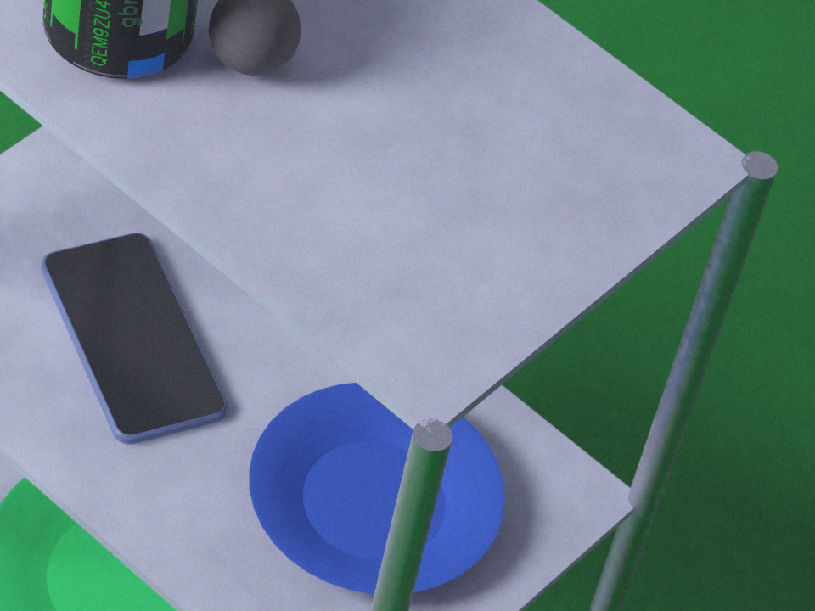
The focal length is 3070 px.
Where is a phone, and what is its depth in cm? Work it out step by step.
Location: (133, 338)
Opposite edges: (81, 360), (185, 314)
Apparent span = √((185 − 81)² + (360 − 314)²) = 114 px
True span ≈ 7.1 cm
Distance from the camera = focal length × true span / apparent span = 3070 × 7.1 / 114 = 191.2 cm
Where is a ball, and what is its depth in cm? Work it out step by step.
Location: (255, 34)
Opposite edges: (210, 37), (300, 37)
Apparent span = 300 − 210 = 90 px
True span ≈ 4.5 cm
Distance from the camera = focal length × true span / apparent span = 3070 × 4.5 / 90 = 153.5 cm
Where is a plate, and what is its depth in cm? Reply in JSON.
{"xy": [352, 487], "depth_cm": 178.3}
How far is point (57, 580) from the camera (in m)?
2.07
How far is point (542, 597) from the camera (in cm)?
213.1
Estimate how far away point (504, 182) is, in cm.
154.5
